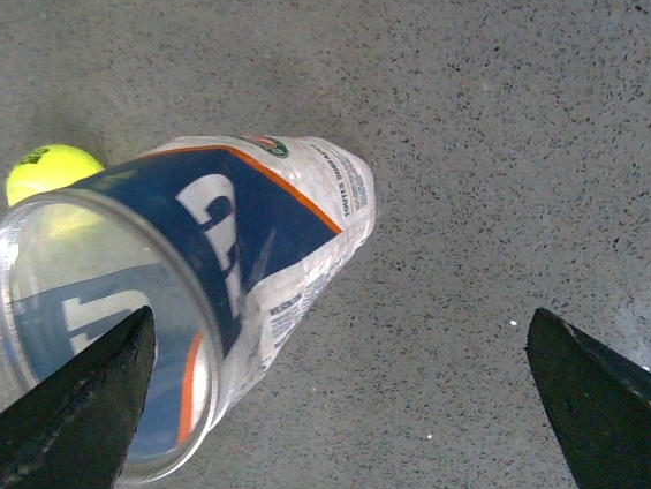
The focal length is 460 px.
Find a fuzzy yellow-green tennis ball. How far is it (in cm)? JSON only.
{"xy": [53, 166], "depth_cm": 31.1}
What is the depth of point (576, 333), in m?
0.091
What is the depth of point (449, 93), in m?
0.256
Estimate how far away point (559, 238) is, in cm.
25.4
